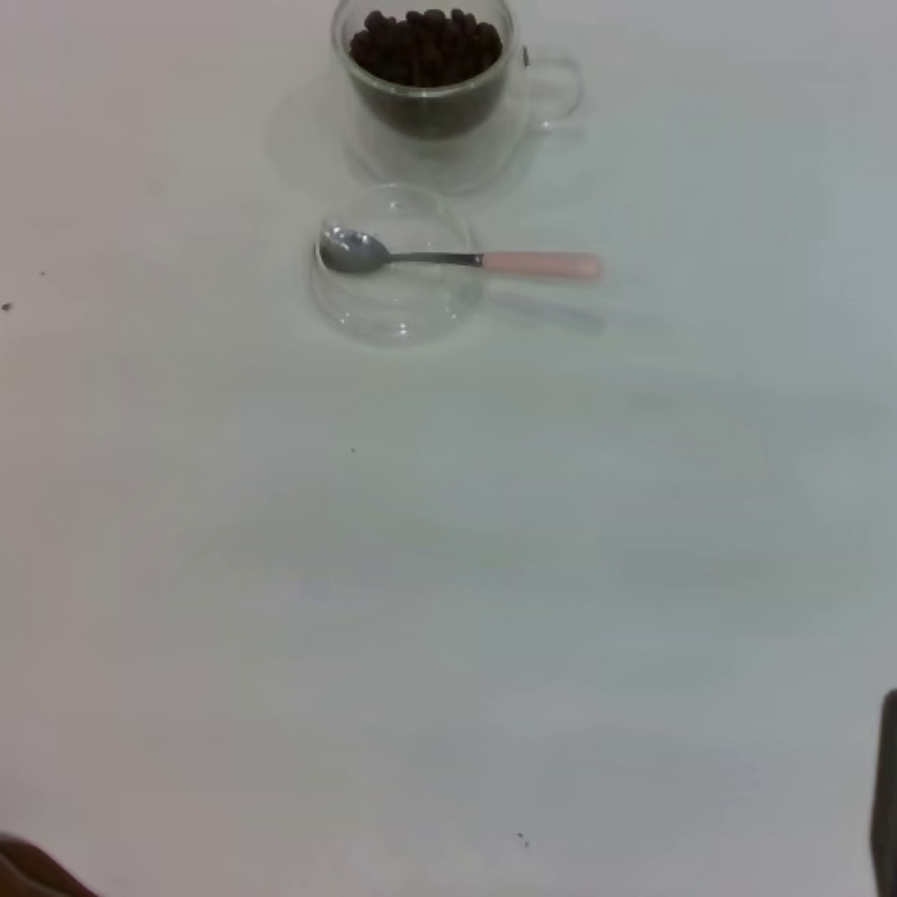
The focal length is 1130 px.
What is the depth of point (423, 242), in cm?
56.3
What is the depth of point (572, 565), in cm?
49.0
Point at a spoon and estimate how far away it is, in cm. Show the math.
Position in the image: (346, 251)
Edge pixels: (320, 250), (596, 257)
Apparent span = √((596 − 320)² + (257 − 250)²) = 276 px
Physical span ≈ 13.5 cm
Depth = focal length × physical span ÷ apparent span = 1130 × 13.5 ÷ 276 = 55.3 cm
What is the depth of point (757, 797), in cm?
44.9
